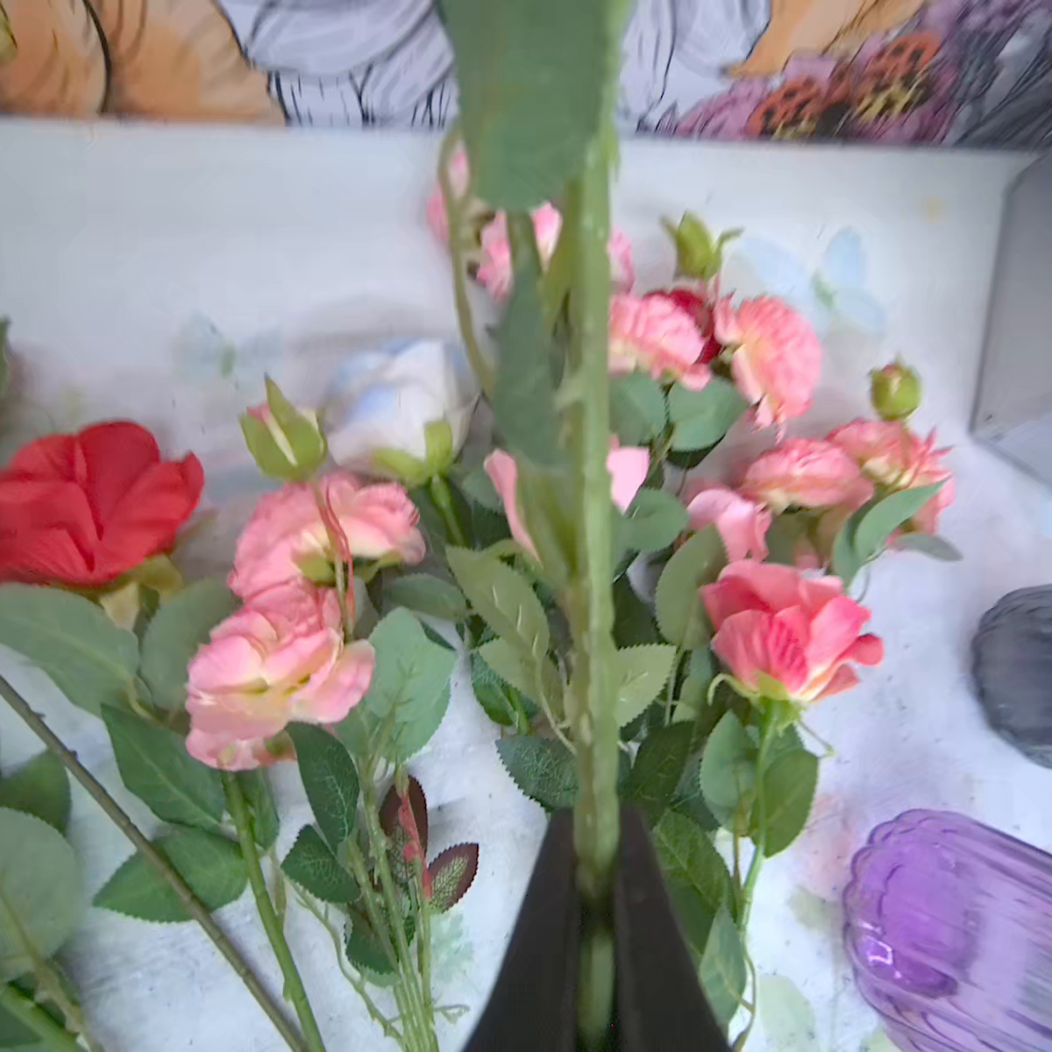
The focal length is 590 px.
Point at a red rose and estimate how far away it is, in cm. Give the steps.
Position in the image: (85, 506)
Edge pixels: (58, 435), (96, 586)
Span in the image = √((96 − 58)² + (586 − 435)²) = 156 px
Physical span ≈ 5.4 cm
Depth = focal length × physical span / span in the image = 590 × 5.4 / 156 = 20.4 cm
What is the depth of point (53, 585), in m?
0.21
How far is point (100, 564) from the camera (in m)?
0.21
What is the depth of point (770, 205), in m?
0.42
